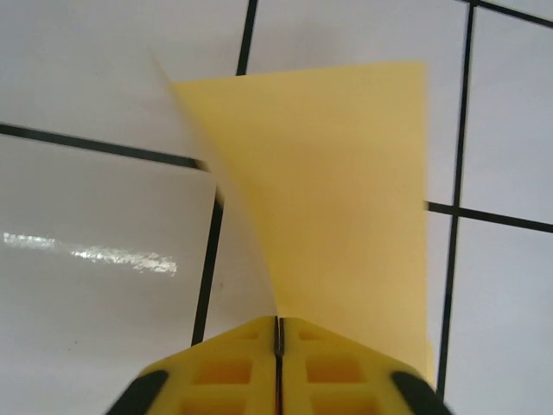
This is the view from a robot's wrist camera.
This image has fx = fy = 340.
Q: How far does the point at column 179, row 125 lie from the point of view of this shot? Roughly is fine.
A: I'd say 0.13 m.
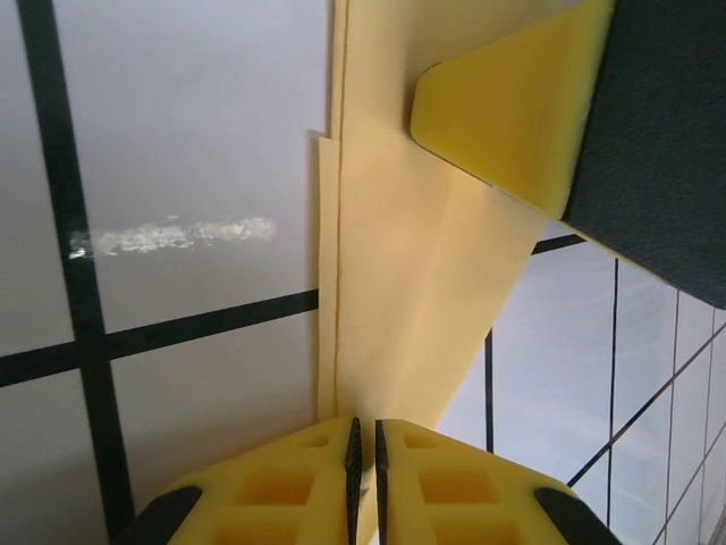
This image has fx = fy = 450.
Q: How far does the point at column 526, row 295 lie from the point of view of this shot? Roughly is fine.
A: I'd say 0.15 m.
